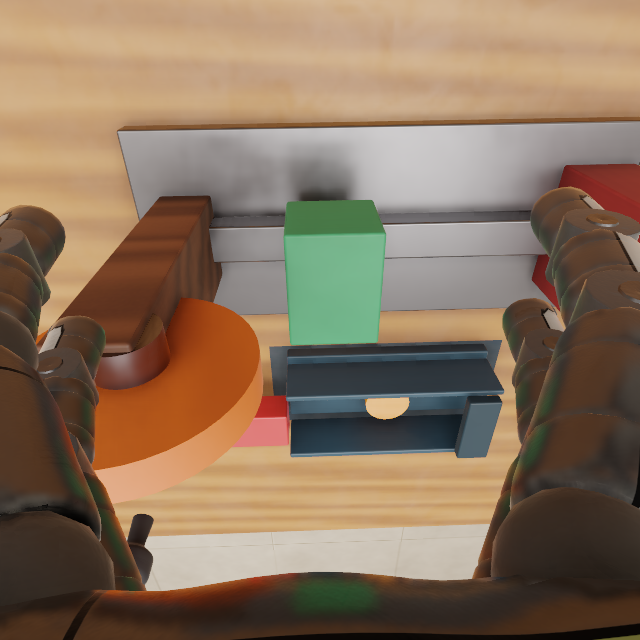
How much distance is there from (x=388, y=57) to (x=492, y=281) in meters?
0.200

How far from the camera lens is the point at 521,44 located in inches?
11.86

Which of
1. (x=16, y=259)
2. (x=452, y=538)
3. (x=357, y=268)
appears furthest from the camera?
(x=452, y=538)

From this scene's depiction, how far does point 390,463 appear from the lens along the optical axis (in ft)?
1.797

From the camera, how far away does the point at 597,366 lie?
0.061 m

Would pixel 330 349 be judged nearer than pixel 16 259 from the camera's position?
No

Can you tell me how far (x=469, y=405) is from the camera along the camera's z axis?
39.4cm

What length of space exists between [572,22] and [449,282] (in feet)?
0.653

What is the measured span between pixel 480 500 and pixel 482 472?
0.201ft

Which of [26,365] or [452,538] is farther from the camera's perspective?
[452,538]

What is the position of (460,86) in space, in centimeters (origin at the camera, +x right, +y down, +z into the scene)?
(10.1, -16.8, 31.5)

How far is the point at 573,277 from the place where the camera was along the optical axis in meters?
0.089

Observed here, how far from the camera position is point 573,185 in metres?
0.322

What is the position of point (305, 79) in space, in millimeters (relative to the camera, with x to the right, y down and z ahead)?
(-10, -170, 309)

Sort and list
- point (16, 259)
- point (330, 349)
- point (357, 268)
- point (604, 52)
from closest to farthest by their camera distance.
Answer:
point (16, 259) → point (357, 268) → point (604, 52) → point (330, 349)

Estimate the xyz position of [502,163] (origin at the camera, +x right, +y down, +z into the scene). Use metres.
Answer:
(0.138, -0.118, 0.331)

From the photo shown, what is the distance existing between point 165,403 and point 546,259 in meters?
0.319

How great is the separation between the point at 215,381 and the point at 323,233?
109 millimetres

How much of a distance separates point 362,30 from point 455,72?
0.072 meters

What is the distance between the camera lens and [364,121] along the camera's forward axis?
326mm

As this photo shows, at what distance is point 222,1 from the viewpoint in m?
0.283

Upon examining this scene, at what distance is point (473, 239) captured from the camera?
1.116 feet

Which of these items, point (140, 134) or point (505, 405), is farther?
point (505, 405)
